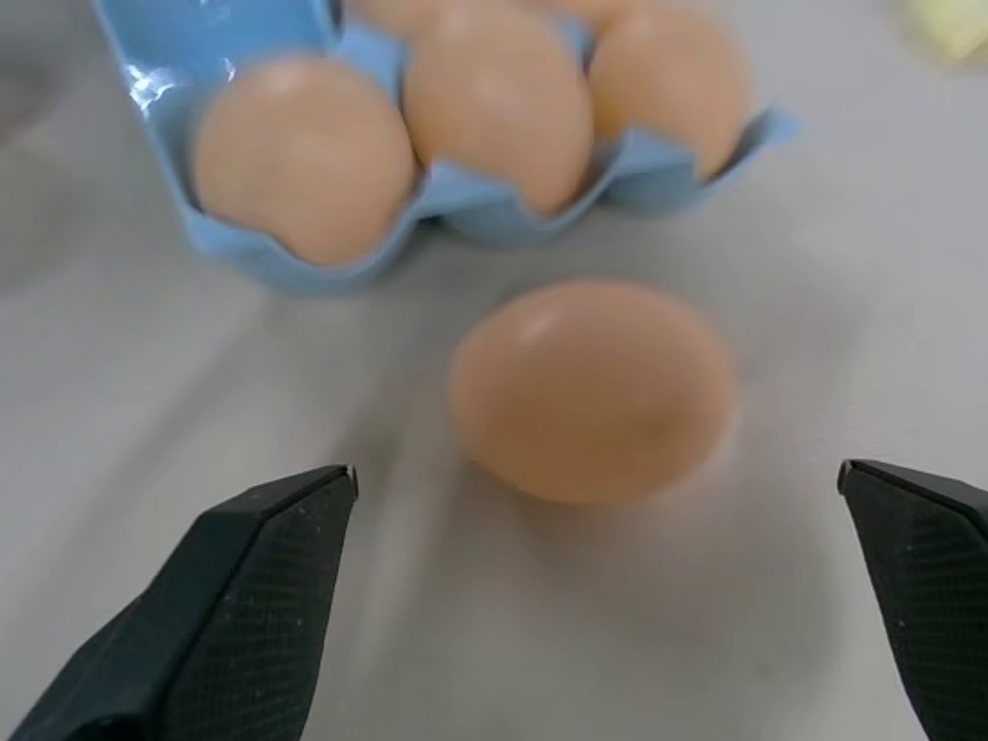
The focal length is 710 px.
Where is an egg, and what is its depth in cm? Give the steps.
Location: (301, 148)
Opposite edges: (268, 232), (349, 68)
Apparent span = sqrt((349 - 268)^2 + (232 - 68)^2) = 183 px
Real span ≈ 3.6 cm
Distance = focal length * real span / apparent span = 710 * 3.6 / 183 = 14.0 cm
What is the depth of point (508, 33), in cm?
14.4
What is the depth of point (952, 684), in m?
0.076
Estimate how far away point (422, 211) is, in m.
0.139
